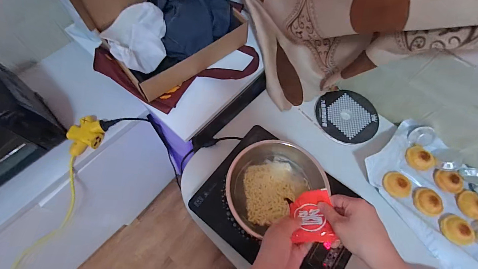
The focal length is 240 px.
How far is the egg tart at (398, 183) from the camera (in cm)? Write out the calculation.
Opposite edges: (382, 184), (411, 184)
True size ≈ 7.7 cm
Apparent size = 411 - 382 = 29 px
Depth = focal length * true size / apparent size = 240 * 7.7 / 29 = 63.7 cm
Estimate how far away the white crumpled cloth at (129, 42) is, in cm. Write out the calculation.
Opposite edges: (162, 12), (116, 59)
True size ≈ 17.5 cm
Apparent size = sqrt((162 - 116)^2 + (59 - 12)^2) = 66 px
Depth = focal length * true size / apparent size = 240 * 17.5 / 66 = 63.6 cm
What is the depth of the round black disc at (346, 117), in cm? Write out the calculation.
Opposite edges: (315, 117), (379, 117)
True size ≈ 19.0 cm
Apparent size = 379 - 315 = 64 px
Depth = focal length * true size / apparent size = 240 * 19.0 / 64 = 71.2 cm
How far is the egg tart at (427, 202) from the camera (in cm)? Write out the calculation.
Opposite edges: (412, 202), (442, 202)
True size ≈ 7.5 cm
Apparent size = 442 - 412 = 30 px
Depth = focal length * true size / apparent size = 240 * 7.5 / 30 = 60.0 cm
